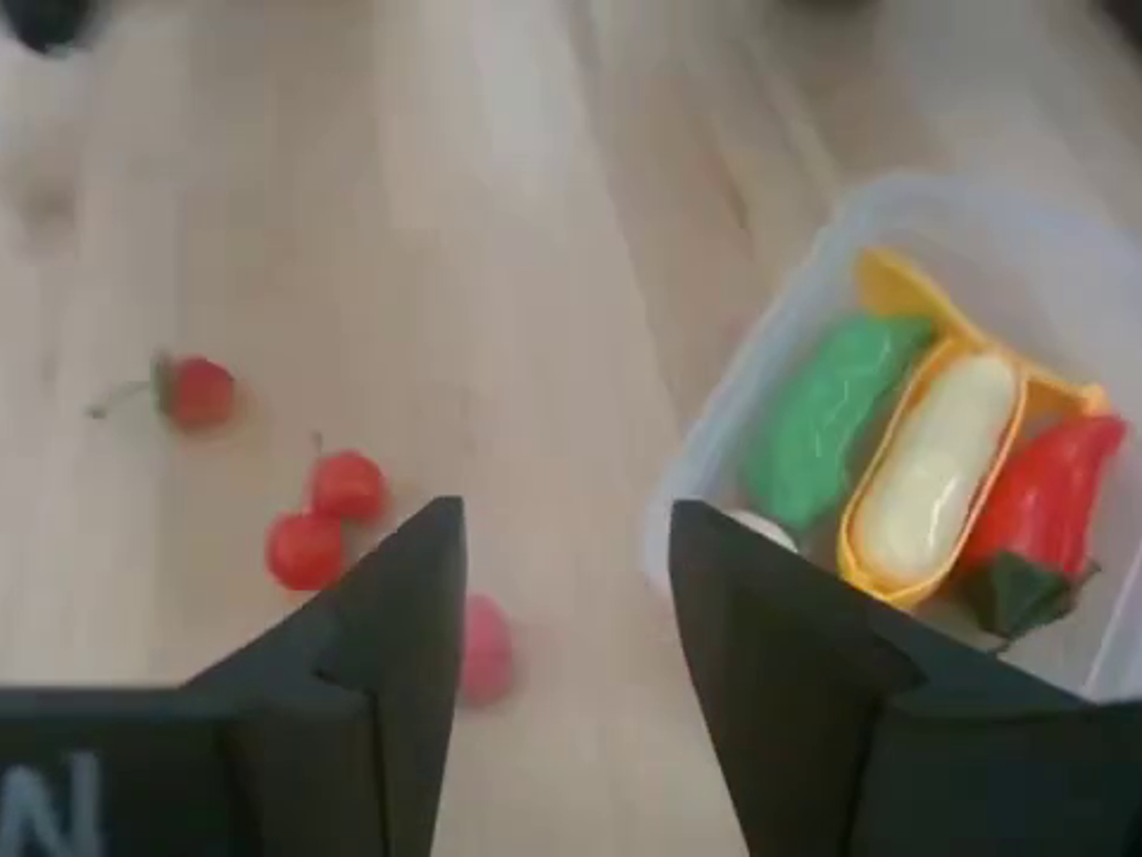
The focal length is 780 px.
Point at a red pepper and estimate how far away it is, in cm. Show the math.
Location: (1024, 570)
Opposite edges: (990, 495), (1085, 539)
Size in the image = √((1085 − 990)² + (539 − 495)²) = 105 px
Physical size ≈ 2.9 cm
Distance from the camera = focal length × physical size ÷ size in the image = 780 × 2.9 ÷ 105 = 21.5 cm
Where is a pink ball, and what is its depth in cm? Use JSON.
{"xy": [488, 643], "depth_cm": 22.7}
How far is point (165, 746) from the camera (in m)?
0.034
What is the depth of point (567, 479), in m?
0.272
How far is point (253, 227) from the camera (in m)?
0.338
